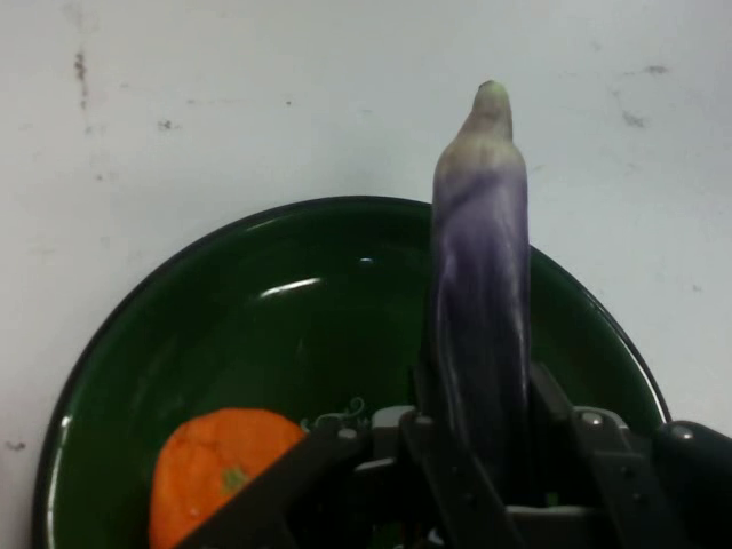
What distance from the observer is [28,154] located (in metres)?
0.330

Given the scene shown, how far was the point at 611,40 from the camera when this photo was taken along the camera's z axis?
14.99 inches

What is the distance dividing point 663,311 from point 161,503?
0.221 meters

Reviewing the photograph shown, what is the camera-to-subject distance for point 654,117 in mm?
357

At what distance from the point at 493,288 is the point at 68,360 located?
194 millimetres

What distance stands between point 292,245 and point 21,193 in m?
0.133

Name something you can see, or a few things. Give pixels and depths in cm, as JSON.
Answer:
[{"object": "orange fruit", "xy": [216, 474], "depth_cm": 21.6}]

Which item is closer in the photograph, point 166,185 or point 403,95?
point 166,185

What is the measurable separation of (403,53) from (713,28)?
0.175m

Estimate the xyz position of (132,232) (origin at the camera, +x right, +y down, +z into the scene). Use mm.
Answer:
(-106, -18, 313)

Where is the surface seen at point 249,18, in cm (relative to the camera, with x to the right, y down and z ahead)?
(-6.3, -13.8, 37.7)

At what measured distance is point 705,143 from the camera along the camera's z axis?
0.350 meters

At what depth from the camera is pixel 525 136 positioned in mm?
348

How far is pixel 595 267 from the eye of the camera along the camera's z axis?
0.316 meters

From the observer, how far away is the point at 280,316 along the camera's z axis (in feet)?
0.952

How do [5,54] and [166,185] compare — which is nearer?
[166,185]

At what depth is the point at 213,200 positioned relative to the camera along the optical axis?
1.060 feet

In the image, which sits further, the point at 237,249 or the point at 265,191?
the point at 265,191
